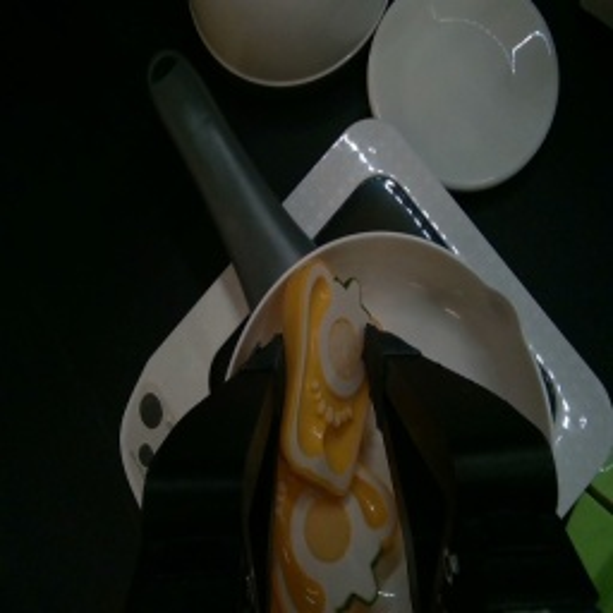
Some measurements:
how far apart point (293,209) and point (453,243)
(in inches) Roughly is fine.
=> approx. 3 in
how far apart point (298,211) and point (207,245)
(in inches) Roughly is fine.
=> approx. 2 in
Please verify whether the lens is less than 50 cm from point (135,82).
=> yes
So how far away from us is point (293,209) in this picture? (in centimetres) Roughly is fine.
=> approx. 18 cm
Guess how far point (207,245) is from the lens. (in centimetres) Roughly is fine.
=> approx. 20 cm
